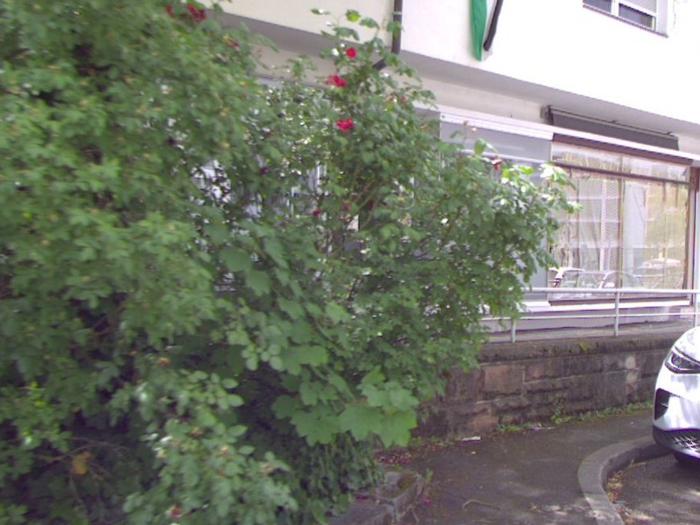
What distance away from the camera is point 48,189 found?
2180 millimetres

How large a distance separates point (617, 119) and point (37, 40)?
12.6 m

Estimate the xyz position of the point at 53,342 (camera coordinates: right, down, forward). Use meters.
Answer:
(-1.00, 0.26, 2.75)

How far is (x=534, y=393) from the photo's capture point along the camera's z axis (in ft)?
21.3

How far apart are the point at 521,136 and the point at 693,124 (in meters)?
4.58

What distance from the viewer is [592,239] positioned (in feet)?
42.6

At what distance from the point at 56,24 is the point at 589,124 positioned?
11.7 metres

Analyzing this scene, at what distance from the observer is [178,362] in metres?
3.39

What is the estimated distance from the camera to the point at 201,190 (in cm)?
322

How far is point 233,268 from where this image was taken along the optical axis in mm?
3251

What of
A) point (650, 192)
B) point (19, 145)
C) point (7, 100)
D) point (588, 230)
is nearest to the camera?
point (19, 145)

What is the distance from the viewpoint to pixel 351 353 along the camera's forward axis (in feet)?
11.2

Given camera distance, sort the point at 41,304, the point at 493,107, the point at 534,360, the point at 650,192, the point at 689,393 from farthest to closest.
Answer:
the point at 650,192, the point at 493,107, the point at 534,360, the point at 689,393, the point at 41,304

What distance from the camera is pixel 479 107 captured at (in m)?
11.6

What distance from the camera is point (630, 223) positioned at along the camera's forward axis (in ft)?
44.6

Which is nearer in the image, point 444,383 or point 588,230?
point 444,383

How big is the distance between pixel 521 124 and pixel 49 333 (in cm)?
985

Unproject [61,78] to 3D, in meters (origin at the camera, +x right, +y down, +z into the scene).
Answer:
(-0.82, -0.50, 2.31)

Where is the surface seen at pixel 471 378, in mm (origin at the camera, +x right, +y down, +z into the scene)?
(913, 838, 5991)

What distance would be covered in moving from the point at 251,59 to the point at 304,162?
0.70 m

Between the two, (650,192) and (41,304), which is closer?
(41,304)

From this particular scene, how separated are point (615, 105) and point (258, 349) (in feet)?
36.6

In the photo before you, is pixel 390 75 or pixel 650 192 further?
pixel 650 192
